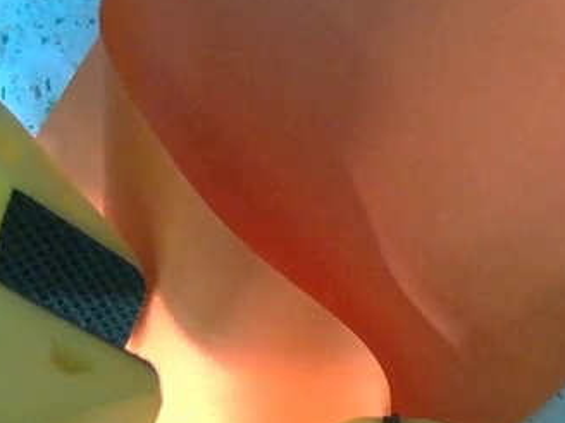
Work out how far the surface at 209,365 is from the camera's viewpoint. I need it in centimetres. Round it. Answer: 11 centimetres or so.
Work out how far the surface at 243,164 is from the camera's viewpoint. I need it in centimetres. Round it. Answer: 11 centimetres or so.
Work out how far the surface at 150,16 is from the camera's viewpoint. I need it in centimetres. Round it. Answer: 12 centimetres or so.
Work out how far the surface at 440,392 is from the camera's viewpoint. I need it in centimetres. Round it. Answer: 10 centimetres or so.
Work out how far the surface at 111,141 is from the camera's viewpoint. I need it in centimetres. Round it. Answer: 12 centimetres or so.
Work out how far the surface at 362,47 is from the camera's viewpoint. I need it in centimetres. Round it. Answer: 10 centimetres or so.
